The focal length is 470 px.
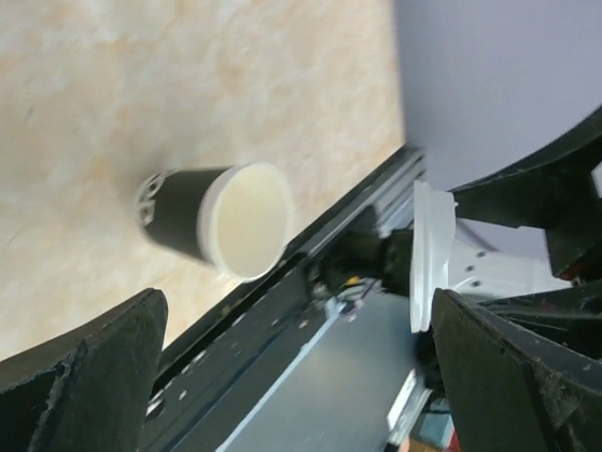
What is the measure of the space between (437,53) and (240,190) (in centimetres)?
59.3

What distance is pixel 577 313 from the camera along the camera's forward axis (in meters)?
0.21

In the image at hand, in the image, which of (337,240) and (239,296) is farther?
(337,240)

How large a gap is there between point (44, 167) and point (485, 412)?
32.2cm

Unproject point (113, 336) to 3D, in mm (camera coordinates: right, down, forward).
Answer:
(-43, 25, 105)

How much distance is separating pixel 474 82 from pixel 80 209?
2.177ft

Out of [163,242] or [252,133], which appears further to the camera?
[252,133]

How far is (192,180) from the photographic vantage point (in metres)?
0.35

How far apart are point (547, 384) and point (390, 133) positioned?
0.72 metres

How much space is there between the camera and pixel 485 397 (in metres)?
0.10

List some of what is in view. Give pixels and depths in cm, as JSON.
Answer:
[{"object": "lid", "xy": [432, 255], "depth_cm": 24.3}, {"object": "cup", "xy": [215, 219], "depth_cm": 31.4}]

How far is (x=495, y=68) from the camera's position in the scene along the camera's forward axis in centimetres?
74.7

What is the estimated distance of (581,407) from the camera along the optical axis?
69mm

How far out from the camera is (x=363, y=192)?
73.1 centimetres

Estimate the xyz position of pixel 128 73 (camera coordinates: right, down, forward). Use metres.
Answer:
(-0.136, -0.120, 0.368)

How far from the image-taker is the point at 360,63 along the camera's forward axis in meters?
0.66

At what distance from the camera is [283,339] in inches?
22.74

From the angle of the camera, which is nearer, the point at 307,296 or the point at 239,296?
the point at 239,296
